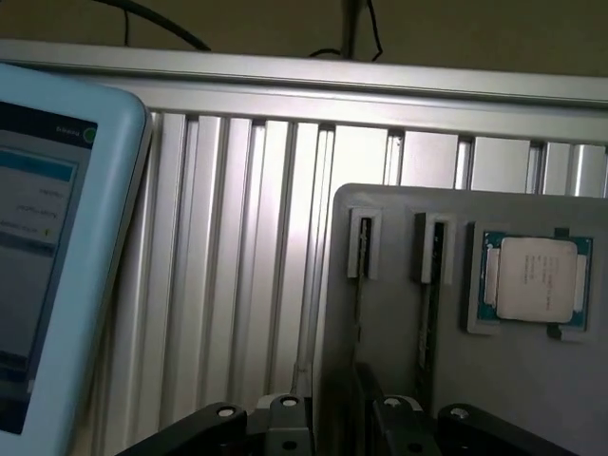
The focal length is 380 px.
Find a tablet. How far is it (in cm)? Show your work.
Position in the image: (74, 137)
Opposite edges: (75, 81), (75, 416)
Size in the image = 416 - 81 = 335 px
Actual size ≈ 17.2 cm
Depth = focal length × actual size / size in the image = 380 × 17.2 / 335 = 19.5 cm
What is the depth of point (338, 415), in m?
0.207
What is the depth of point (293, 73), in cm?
21.5
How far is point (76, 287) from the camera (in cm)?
18.6
